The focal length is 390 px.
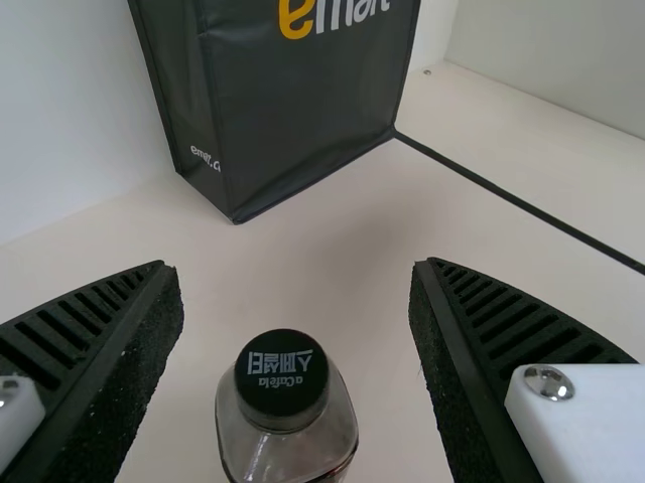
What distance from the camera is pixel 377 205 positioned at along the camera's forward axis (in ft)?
1.56

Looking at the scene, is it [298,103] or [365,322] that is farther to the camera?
[298,103]

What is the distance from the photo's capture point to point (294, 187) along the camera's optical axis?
1.585 ft

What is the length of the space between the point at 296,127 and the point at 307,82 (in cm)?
5.0

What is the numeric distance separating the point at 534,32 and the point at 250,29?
562 mm

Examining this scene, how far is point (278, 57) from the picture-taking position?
35.5 centimetres

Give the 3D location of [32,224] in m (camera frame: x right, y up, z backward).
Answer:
(-0.313, 0.012, -0.419)

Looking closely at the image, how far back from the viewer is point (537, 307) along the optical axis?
9.2 cm

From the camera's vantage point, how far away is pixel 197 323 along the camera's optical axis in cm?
35.9

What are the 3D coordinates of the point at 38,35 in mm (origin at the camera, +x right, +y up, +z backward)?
(-244, 172, -334)

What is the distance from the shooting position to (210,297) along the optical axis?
1.240 ft

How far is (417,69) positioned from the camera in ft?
2.47

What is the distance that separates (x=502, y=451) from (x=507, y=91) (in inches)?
30.47

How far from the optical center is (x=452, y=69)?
75.8 cm

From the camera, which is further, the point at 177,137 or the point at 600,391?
the point at 177,137

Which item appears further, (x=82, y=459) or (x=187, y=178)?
(x=187, y=178)

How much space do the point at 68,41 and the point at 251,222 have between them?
0.785 feet

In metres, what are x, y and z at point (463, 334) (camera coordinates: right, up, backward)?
(0.031, -0.022, -0.088)

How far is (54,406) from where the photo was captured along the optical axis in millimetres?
69

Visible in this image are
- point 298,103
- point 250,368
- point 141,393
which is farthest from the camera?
point 298,103

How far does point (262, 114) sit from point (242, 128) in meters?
0.03

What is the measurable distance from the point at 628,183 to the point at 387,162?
0.33 m

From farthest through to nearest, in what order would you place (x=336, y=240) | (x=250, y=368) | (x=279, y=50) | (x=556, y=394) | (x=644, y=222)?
(x=644, y=222), (x=336, y=240), (x=279, y=50), (x=250, y=368), (x=556, y=394)
